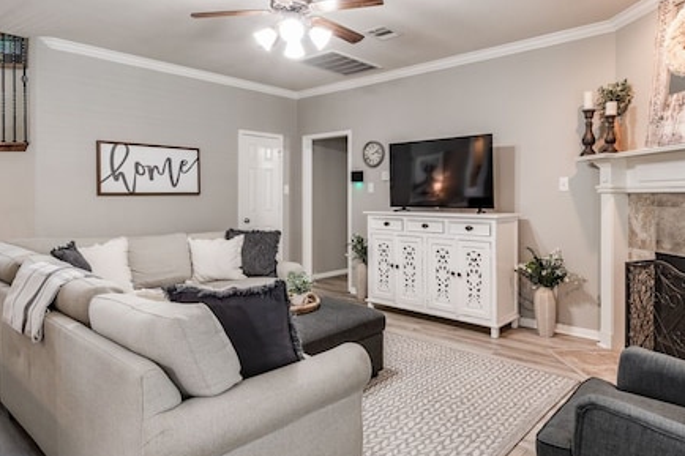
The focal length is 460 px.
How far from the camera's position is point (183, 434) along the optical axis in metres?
1.41

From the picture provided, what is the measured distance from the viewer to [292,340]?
1891 millimetres

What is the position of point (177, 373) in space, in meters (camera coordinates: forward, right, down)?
(1.51, -0.52, 0.46)

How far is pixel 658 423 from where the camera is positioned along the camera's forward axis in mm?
1327

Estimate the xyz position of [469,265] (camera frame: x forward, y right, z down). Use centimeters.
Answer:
(412, 115, 33)

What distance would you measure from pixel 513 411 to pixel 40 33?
477 cm

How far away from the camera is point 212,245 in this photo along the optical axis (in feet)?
15.0

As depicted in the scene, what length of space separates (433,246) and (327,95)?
8.74 ft

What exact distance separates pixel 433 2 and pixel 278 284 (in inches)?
100

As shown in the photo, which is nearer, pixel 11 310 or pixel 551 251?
pixel 11 310

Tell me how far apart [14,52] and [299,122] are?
3117mm

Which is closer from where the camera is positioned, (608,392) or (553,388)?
(608,392)

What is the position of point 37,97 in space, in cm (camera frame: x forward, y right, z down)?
(421, -271, -118)

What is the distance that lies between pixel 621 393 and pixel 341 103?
4.68 m

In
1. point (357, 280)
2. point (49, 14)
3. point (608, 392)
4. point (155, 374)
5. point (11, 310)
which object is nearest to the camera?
point (155, 374)

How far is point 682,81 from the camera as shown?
298 centimetres

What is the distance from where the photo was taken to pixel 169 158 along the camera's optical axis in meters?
5.05

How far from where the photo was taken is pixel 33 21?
3.79 m

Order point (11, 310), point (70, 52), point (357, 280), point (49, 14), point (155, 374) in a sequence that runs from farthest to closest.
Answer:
point (357, 280) → point (70, 52) → point (49, 14) → point (11, 310) → point (155, 374)

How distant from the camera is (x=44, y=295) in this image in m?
2.13

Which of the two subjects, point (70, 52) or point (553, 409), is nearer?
point (553, 409)

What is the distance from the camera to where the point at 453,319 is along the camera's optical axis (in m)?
4.36

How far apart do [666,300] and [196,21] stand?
4151mm
